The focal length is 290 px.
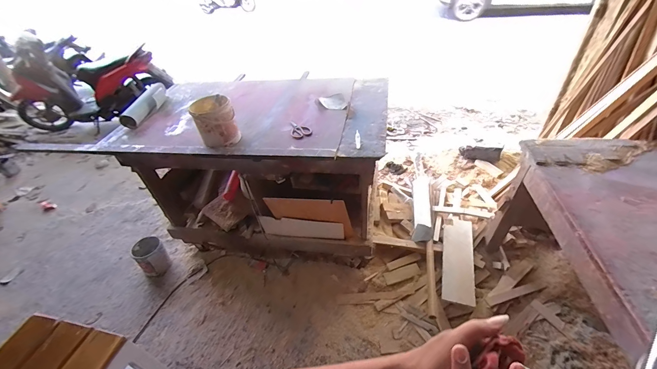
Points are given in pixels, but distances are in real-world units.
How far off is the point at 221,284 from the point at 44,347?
117.9 cm

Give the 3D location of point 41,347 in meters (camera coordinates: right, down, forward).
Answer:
(-0.736, 0.418, 0.751)

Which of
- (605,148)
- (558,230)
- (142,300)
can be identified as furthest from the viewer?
(142,300)

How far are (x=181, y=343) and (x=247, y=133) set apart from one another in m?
1.241

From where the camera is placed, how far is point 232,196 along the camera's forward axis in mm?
1850

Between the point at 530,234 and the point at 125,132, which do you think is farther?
the point at 530,234

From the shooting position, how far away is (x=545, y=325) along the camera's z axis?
152.7cm

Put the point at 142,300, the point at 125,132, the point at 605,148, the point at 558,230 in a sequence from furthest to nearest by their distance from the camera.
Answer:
the point at 142,300
the point at 125,132
the point at 605,148
the point at 558,230

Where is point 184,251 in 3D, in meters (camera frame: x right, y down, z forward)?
(-1.069, 0.495, 2.175)

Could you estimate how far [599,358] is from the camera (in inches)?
51.35

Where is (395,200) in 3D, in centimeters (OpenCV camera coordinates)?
(49.8, 11.9, 219.0)

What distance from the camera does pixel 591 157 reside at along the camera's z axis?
125.3 cm

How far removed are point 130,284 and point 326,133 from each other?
5.788ft

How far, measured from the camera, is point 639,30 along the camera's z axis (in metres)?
1.401

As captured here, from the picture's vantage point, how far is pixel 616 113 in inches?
58.21

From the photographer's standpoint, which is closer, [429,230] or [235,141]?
[235,141]

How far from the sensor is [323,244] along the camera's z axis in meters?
1.736

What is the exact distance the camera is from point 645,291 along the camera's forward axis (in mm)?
852

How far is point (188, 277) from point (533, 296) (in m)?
2.103

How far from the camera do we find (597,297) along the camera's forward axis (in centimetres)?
93.1

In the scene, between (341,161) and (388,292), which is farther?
(388,292)

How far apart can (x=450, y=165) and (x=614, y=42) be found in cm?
123.5

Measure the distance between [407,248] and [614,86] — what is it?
54.15 inches
